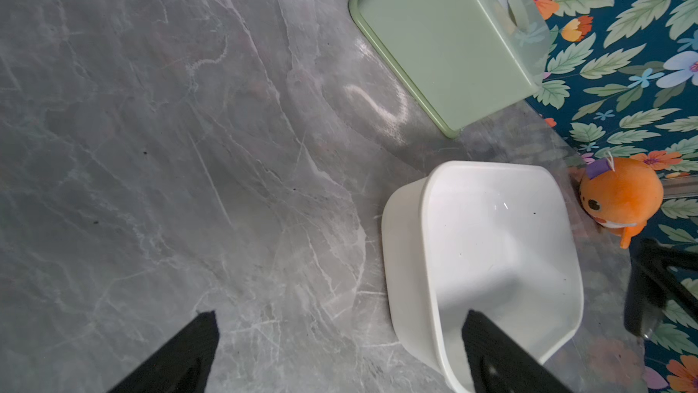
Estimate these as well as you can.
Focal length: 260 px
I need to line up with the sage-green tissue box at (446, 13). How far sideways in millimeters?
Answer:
89 mm to the right, approximately.
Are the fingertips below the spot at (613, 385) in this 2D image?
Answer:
No.
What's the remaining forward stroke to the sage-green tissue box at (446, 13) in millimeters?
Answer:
202 mm along the approach axis.
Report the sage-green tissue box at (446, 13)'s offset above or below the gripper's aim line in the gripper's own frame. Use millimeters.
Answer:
Move 108 mm up.
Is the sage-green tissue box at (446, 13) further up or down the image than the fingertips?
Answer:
The sage-green tissue box at (446, 13) is further up in the image.
